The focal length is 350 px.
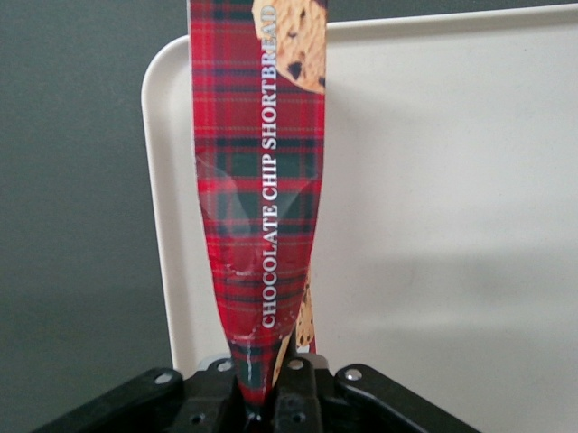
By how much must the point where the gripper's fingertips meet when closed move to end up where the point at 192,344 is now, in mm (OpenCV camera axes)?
(-50, 24, 54)

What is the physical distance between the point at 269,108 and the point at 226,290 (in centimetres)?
4.7

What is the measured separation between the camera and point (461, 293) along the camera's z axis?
0.215 meters

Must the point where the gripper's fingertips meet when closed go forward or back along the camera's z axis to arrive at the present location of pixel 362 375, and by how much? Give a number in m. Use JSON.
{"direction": "back", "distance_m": 0.057}

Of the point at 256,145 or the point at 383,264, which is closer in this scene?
the point at 256,145

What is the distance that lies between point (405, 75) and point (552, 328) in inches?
7.10

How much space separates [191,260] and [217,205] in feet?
0.441

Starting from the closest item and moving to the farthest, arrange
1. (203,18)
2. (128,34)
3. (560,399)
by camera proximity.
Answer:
(203,18), (128,34), (560,399)

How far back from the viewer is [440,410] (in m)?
0.092

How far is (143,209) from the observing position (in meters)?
0.208

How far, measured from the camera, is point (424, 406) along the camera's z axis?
93mm

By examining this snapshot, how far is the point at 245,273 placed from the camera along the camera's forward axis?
89mm

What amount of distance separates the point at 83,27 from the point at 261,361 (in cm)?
20.5

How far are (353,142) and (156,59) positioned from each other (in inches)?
4.63

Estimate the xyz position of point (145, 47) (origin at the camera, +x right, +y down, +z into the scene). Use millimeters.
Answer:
(-81, -97, 194)

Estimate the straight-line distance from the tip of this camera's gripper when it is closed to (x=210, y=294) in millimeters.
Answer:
63

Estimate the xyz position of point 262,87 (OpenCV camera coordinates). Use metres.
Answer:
(-0.007, -0.032, 0.082)

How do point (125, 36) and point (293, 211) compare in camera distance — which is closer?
point (293, 211)

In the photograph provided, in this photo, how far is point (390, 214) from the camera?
0.208 meters

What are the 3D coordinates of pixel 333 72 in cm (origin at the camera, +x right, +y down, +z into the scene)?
(2.4, -8.4, 19.6)

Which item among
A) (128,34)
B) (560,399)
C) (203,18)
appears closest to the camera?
(203,18)

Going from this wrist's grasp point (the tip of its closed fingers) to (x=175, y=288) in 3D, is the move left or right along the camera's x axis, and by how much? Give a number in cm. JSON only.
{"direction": "left", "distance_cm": 5.8}

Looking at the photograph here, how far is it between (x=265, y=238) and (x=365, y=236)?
0.133 meters

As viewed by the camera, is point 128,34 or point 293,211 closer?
point 293,211

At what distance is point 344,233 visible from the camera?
0.687ft

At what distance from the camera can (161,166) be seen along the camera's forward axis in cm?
20.1

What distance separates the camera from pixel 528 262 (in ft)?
0.694
